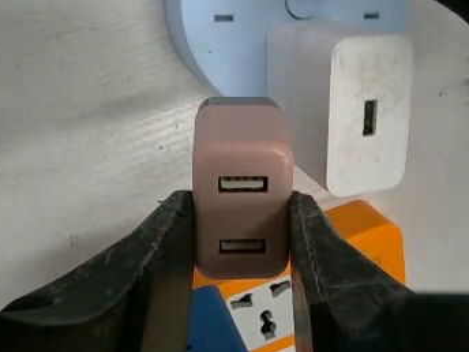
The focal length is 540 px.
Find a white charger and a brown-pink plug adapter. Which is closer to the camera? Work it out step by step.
White charger: at (338, 75), depth ≈ 16.8 cm
Brown-pink plug adapter: at (241, 153), depth ≈ 13.2 cm
Depths: 13.2 < 16.8
Closer: brown-pink plug adapter
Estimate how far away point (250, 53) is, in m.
0.217
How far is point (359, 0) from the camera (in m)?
0.226
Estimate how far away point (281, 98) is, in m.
0.208
